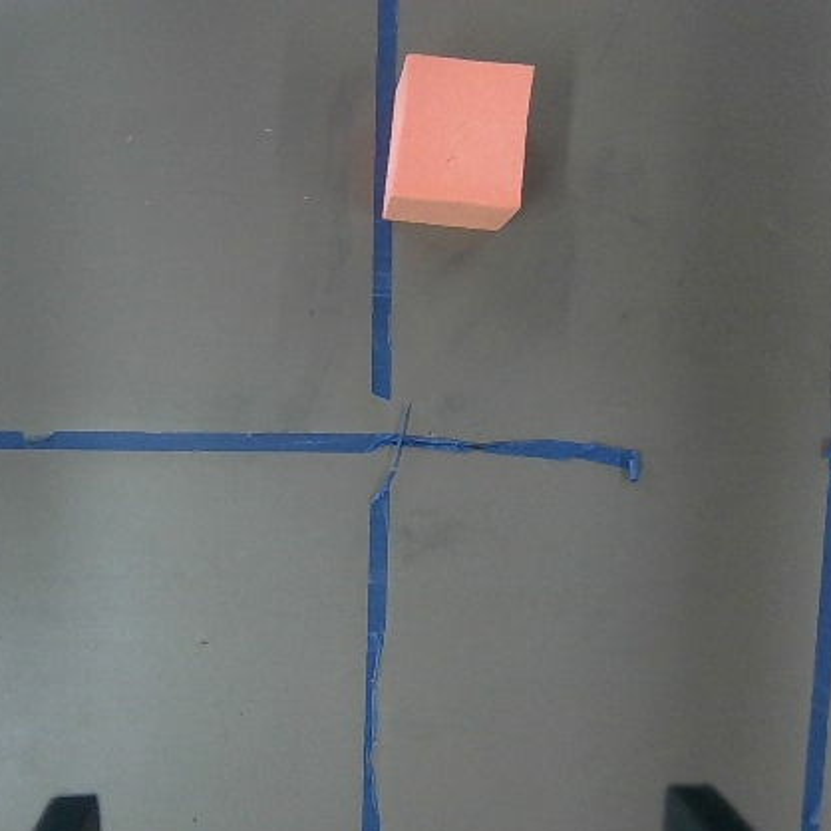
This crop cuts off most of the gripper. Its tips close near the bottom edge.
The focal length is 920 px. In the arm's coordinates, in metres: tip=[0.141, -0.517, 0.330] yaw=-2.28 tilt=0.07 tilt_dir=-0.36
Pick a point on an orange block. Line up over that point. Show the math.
Orange block: pixel (460, 110)
Spot straight below the gripper: (351, 563)
Error right in the picture ≈ 0.053 m
Error up in the picture ≈ 0.212 m
Picture right, in the arm's axes = (cos(yaw), sin(yaw)) = (cos(-2.28), sin(-2.28)) = (-0.651, -0.759)
Picture up, in the arm's axes = (-sin(yaw), cos(yaw)) = (0.759, -0.651)
Move = error right × picture right + error up × picture up = 0.053 × (-0.651, -0.759) + 0.212 × (0.759, -0.651) = (0.126, -0.178) m
Target = tip + move = (0.141, -0.517) + (0.126, -0.178) = (0.267, -0.695) m
Distance to move = √(0.126² + (-0.178)²) = 0.218 m
Lined up already (within 0.02 m)? 0.218 ≥ 0.02, so no
